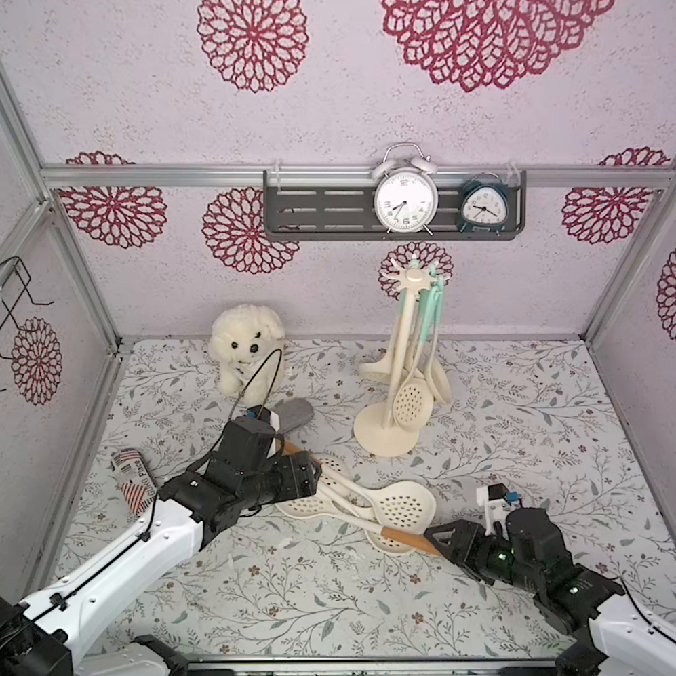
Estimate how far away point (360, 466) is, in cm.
101.7
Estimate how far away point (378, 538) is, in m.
0.897
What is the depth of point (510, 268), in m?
1.147
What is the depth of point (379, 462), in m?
1.019
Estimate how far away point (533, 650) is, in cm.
80.1
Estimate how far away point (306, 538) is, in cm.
91.7
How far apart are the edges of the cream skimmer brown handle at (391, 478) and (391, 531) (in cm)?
9.6
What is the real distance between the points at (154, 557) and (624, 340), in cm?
112.8
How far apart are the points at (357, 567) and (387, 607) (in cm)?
8.1
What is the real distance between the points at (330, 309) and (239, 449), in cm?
66.7
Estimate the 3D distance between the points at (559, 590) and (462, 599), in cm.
24.0
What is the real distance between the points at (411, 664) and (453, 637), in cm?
8.4
